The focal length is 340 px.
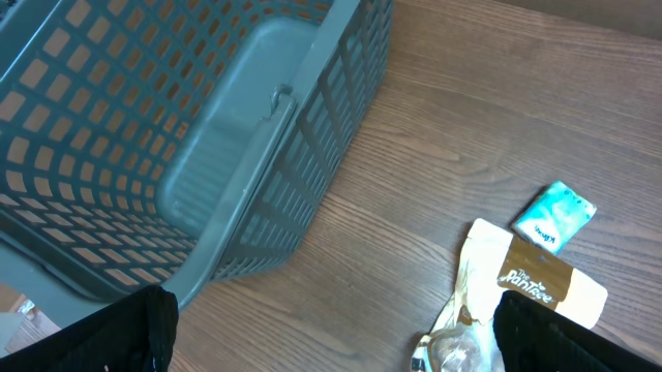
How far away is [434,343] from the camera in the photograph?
365 millimetres

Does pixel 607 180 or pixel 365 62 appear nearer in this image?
pixel 365 62

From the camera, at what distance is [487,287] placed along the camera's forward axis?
360 millimetres

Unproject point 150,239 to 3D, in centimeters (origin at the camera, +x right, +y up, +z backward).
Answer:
(-19.9, -5.7, -36.6)

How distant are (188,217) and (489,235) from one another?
39.3cm

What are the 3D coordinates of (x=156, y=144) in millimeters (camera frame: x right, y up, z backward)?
(-238, 58, -455)

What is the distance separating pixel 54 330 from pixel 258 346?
0.320 meters

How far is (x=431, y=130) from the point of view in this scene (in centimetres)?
46.4

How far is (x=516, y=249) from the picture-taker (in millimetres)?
366

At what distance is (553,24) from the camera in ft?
1.558

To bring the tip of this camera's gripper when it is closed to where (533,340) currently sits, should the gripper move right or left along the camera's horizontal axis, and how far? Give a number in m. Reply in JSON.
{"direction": "right", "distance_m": 0.048}

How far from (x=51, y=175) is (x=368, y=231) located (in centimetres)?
36.0

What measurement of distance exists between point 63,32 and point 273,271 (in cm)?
34.5

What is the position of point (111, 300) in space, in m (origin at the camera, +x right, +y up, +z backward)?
(-0.134, -0.069, -0.202)

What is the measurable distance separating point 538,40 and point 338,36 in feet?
1.340

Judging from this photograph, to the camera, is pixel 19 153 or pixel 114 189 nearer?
pixel 19 153

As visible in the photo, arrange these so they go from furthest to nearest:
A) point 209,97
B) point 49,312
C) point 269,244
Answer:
point 209,97, point 269,244, point 49,312

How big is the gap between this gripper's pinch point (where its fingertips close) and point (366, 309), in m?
0.346

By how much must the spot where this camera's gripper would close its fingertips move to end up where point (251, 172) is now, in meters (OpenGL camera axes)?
(-0.044, 0.042, -0.092)

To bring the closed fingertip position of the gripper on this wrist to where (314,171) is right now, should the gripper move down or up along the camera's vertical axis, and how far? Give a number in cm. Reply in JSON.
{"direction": "up", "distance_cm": 4.9}

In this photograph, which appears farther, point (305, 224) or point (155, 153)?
point (155, 153)

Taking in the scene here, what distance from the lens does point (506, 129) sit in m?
0.445

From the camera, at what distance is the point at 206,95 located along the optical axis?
1.641ft

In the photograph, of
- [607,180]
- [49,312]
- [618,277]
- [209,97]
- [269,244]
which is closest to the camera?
[49,312]

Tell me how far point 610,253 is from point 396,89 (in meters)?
0.334

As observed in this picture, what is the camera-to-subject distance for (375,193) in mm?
454

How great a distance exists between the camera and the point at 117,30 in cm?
36.3
